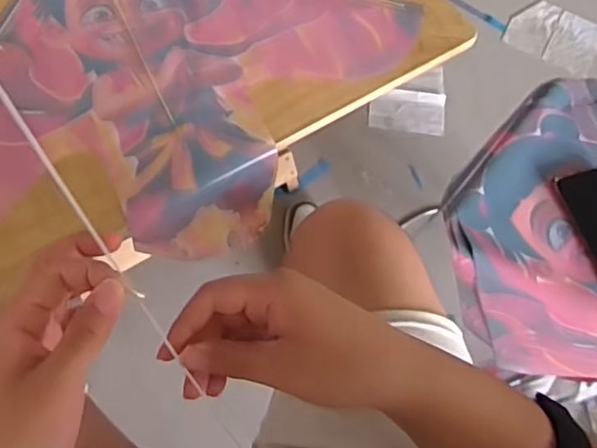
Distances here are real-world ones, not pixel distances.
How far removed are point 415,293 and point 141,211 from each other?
1.057 ft

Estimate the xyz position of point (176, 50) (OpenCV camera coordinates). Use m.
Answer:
(-0.164, -0.232, 0.769)

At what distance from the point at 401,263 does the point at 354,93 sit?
0.793 feet

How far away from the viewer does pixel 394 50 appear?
831 millimetres

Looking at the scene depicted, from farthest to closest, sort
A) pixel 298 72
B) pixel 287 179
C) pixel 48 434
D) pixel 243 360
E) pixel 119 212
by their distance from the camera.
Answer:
pixel 287 179
pixel 298 72
pixel 119 212
pixel 243 360
pixel 48 434

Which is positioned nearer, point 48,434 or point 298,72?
point 48,434

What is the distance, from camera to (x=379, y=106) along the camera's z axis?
1439mm

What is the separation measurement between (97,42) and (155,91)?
0.112 metres

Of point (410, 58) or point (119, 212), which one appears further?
point (410, 58)

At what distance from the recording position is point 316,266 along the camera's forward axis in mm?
696

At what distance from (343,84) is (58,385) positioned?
581 mm

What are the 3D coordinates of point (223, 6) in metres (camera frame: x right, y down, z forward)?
(-0.106, -0.303, 0.806)

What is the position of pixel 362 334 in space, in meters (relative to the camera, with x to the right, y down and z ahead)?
(0.034, 0.063, 0.364)

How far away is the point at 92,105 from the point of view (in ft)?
2.407

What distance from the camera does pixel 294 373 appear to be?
362 mm

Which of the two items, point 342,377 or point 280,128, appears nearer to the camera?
point 342,377

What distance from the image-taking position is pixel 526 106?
0.948 meters

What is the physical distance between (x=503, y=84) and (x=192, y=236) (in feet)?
3.416

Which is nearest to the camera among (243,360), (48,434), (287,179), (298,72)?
(48,434)

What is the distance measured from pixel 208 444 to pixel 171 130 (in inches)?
29.16

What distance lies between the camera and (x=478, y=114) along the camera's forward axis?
1.531 m

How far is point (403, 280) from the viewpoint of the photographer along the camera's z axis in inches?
26.24

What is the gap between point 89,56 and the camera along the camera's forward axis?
752mm
